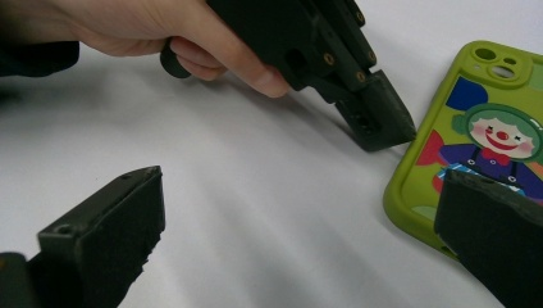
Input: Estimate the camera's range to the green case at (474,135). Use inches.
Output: Approximately 5.9 in
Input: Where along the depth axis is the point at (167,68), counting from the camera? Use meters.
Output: Approximately 0.179 m
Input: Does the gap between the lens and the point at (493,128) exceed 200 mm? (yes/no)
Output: No
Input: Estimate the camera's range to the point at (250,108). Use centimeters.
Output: Approximately 18.8 cm
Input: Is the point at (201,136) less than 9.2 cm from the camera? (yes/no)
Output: No
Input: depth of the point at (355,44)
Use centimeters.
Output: Approximately 13.9 cm
